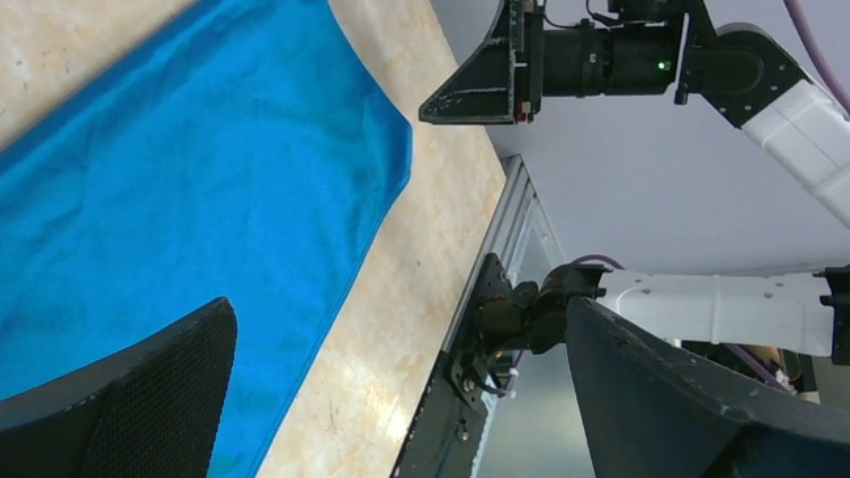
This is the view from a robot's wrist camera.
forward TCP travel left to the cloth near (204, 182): 18.9 cm.
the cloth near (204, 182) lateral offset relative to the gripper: Left: 13.1 cm.
